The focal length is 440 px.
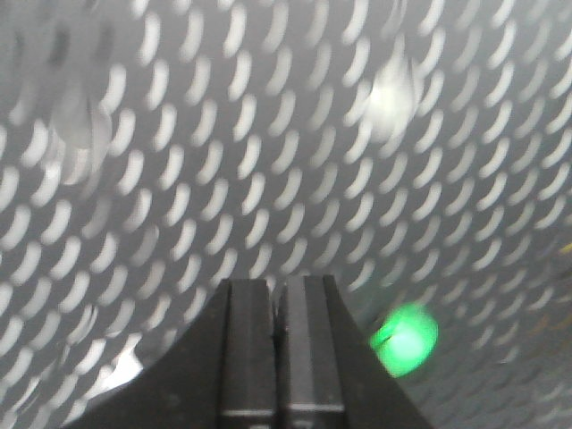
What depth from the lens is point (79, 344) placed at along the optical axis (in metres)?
0.188

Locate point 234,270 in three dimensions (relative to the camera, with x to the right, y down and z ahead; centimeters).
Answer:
(-1.9, 3.4, 19.5)

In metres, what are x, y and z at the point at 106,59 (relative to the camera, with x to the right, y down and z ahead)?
(-0.063, -0.050, 0.163)

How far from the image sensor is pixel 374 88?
188 mm

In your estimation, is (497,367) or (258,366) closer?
(258,366)

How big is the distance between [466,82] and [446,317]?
0.118 metres

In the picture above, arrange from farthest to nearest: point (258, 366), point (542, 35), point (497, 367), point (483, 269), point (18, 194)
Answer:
point (497, 367)
point (483, 269)
point (542, 35)
point (18, 194)
point (258, 366)

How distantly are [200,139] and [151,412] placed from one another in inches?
5.07

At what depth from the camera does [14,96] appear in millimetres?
161

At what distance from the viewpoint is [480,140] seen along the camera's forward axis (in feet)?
0.672

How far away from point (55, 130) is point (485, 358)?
24.1cm

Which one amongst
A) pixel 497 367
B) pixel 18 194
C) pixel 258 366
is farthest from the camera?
pixel 497 367

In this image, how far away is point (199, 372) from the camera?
72 millimetres

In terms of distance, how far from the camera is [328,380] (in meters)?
0.074

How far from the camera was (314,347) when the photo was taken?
3.21 inches

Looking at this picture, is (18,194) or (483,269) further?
(483,269)

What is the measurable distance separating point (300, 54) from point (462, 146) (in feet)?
0.285

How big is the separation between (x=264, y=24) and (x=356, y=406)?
0.143 metres

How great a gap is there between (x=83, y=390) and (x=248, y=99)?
146 millimetres

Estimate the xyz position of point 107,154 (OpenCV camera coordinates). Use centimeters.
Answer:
(-6.6, -1.6, 17.2)

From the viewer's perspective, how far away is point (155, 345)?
197 millimetres

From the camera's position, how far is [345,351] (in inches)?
3.18

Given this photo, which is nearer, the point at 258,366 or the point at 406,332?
the point at 258,366
